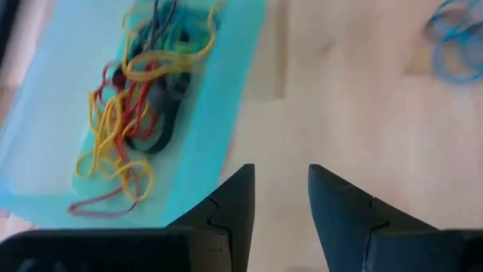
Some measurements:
Query: In which lateral direction, left or right, does the shallow translucent green plastic bin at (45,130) sit relative to the gripper? Use a full sentence.
Result: Relative to my fingers, the shallow translucent green plastic bin is on my left.
Query: Suppose you drive the end effector forward by 10 cm. Would you still come up short of the shallow translucent green plastic bin?
Result: yes
